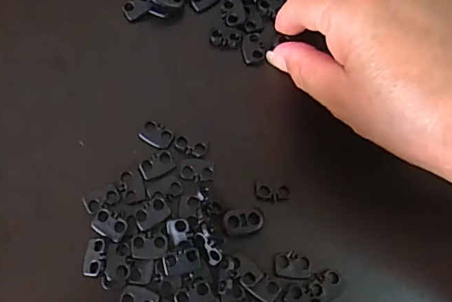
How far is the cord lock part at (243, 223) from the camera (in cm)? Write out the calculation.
Opposite edges: (222, 223), (264, 219)
True size ≈ 2.1 cm
Size in pixels = √((264 - 222)² + (223 - 219)²) = 42 px
Focal length ≈ 440 px
Depth = focal length · true size / size in pixels = 440 · 2.1 / 42 = 22.0 cm
